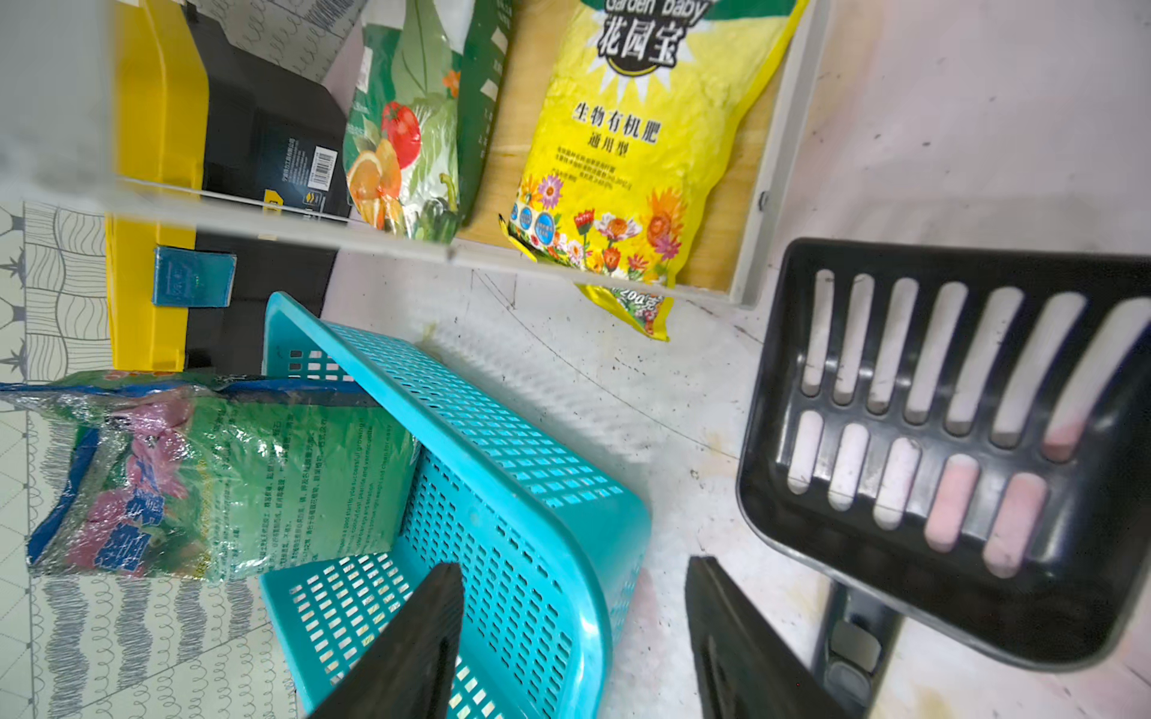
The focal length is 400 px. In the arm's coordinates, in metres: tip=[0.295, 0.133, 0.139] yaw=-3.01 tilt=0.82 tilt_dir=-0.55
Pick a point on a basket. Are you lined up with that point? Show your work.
Basket: pixel (513, 510)
Where the gripper would land if lowered straight down: (743, 469)
Gap right in the picture ≈ -0.051 m
Gap up in the picture ≈ -0.002 m
Picture right, in the arm's axes = (cos(yaw), sin(yaw)) = (cos(-3.01), sin(-3.01)) = (-0.991, -0.131)
Picture up, in the arm's axes = (-sin(yaw), cos(yaw)) = (0.131, -0.991)
Move = gap right × picture right + gap up × picture up = -0.051 × (-0.991, -0.131) + (-0.002) × (0.131, -0.991) = (0.050, 0.009) m
New position = tip + move = (0.295, 0.133) + (0.050, 0.009) = (0.345, 0.142) m
Distance to move = √(0.050² + 0.009²) = 0.051 m
Lined up (within 0.02 m)? 0.051 ≥ 0.02, so no
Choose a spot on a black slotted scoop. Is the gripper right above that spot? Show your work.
Black slotted scoop: pixel (945, 468)
Where the gripper would land if lowered straight down: (743, 469)
Gap right in the picture ≈ 0.070 m
Gap up in the picture ≈ 0.014 m
Picture right, in the arm's axes = (cos(yaw), sin(yaw)) = (cos(-3.01), sin(-3.01)) = (-0.991, -0.131)
Picture up, in the arm's axes = (-sin(yaw), cos(yaw)) = (0.131, -0.991)
Move = gap right × picture right + gap up × picture up = 0.070 × (-0.991, -0.131) + 0.014 × (0.131, -0.991) = (-0.068, -0.023) m
New position = tip + move = (0.295, 0.133) + (-0.068, -0.023) = (0.227, 0.110) m
Distance to move = √((-0.068)² + (-0.023)²) = 0.072 m
Lined up (within 0.02 m)? 0.072 ≥ 0.02, so no
